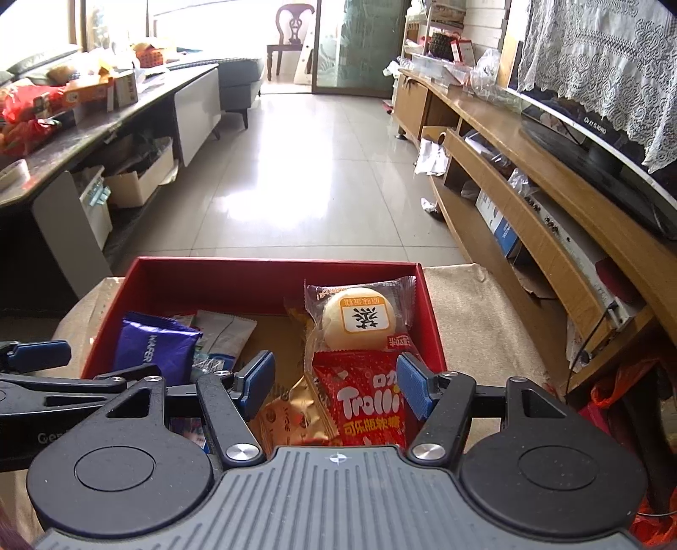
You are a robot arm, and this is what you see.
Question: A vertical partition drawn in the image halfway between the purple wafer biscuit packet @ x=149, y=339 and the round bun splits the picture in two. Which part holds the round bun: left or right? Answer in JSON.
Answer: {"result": "right"}

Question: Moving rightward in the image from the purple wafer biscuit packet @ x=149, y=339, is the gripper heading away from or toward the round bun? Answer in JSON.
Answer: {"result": "toward"}

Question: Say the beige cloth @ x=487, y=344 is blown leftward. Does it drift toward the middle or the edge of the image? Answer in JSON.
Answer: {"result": "the middle"}

